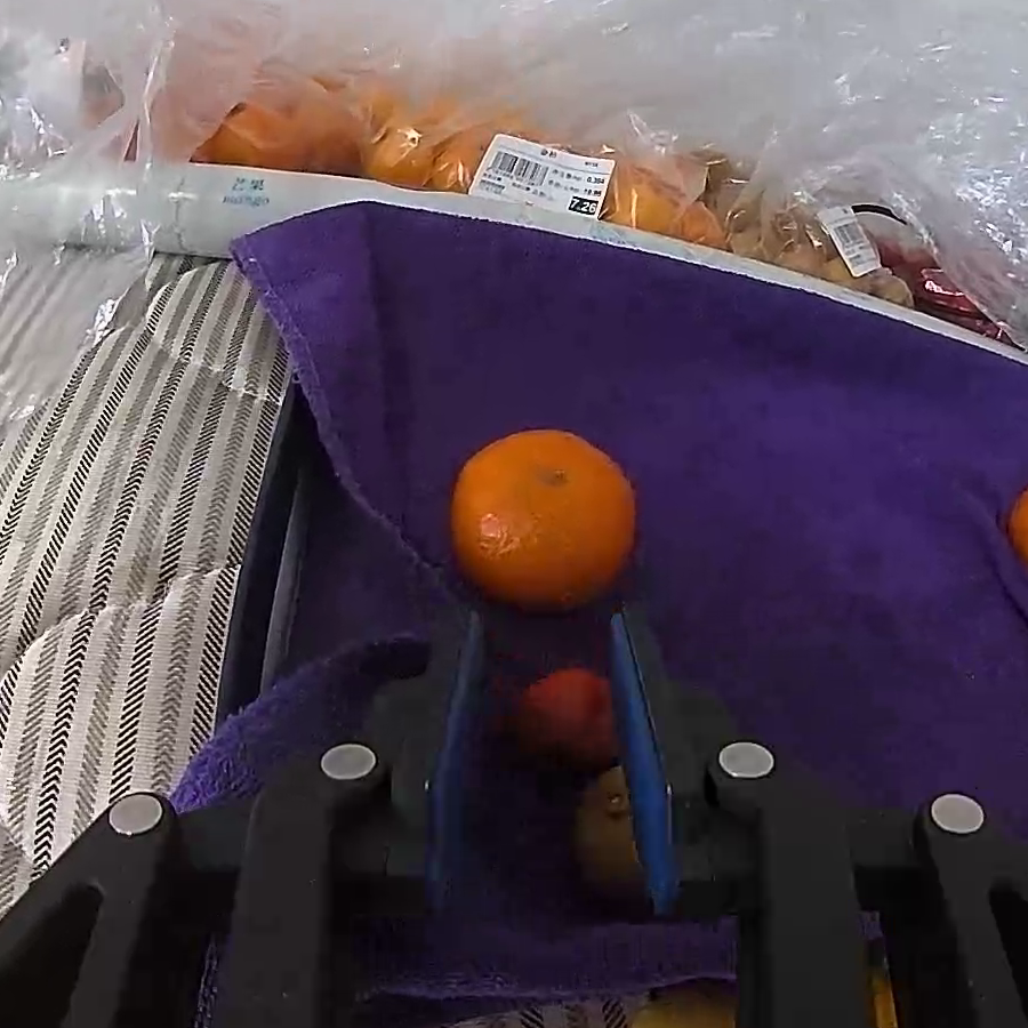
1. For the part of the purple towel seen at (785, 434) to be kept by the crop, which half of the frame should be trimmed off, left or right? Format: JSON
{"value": "left"}
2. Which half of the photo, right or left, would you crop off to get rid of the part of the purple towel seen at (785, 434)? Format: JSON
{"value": "right"}
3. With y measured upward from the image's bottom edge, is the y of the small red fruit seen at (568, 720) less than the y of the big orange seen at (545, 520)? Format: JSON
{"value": "yes"}
